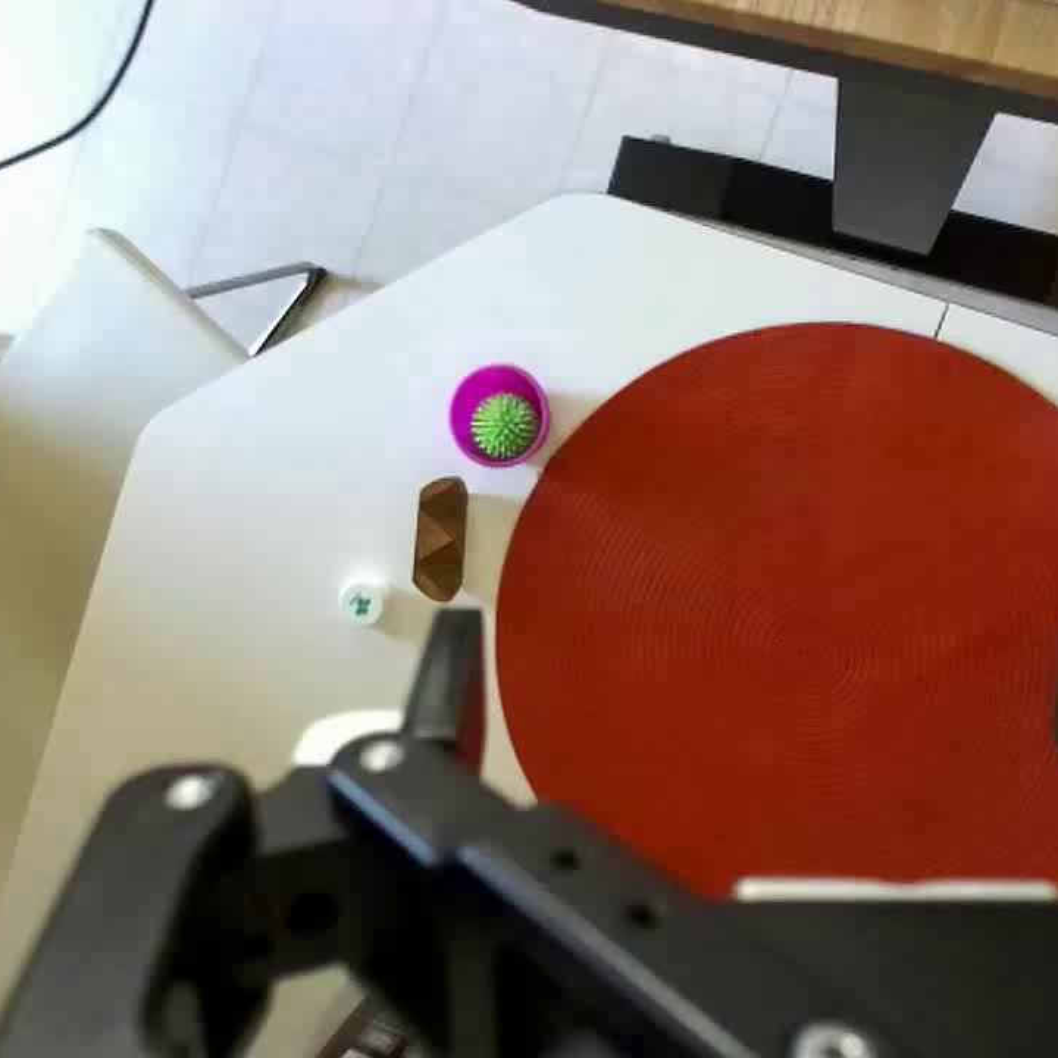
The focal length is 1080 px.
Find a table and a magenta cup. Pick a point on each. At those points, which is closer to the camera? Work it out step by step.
Table: pixel (249, 531), depth ≈ 68.9 cm
Magenta cup: pixel (479, 387), depth ≈ 61.3 cm
Compare the depths: 61.3 < 68.9
Closer to the camera: magenta cup
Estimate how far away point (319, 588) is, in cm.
68.0
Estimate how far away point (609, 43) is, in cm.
136.5
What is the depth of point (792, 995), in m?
0.07
